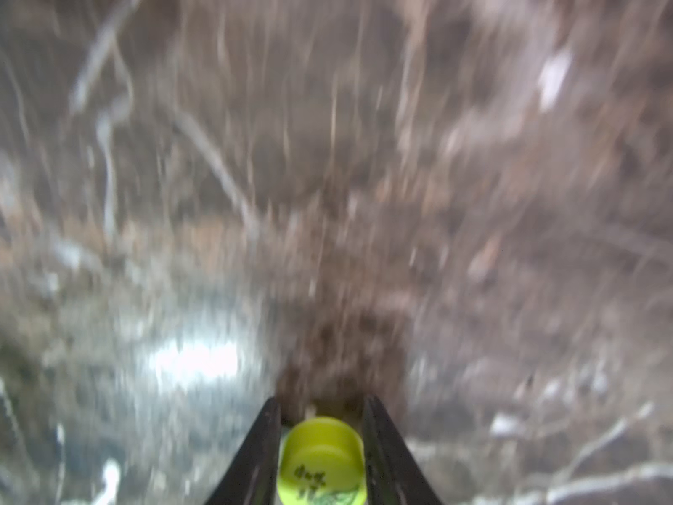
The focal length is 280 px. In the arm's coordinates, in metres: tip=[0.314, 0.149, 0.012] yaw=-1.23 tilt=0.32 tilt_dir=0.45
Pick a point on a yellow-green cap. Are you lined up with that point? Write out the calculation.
Yellow-green cap: pixel (320, 463)
Going straight down, the gripper lands at: (322, 414)
Error right in the picture ~ 0.000 m
Error up in the picture ~ -0.005 m
Picture right, in the arm's axes = (cos(yaw), sin(yaw)) = (cos(-1.23), sin(-1.23)) = (0.334, -0.942)
Picture up, in the arm's axes = (-sin(yaw), cos(yaw)) = (0.942, 0.334)
Move = error right * picture right + error up * picture up = 0.000 * (0.334, -0.942) + (-0.005) * (0.942, 0.334) = (-0.005, -0.002) m
New position = tip + move = (0.314, 0.149) + (-0.005, -0.002) = (0.309, 0.147) m
Distance to move = sqrt((-0.005)**2 + (-0.002)**2) = 0.005 m
Lined up (within 0.02 m)? 0.005 < 0.02, so yes
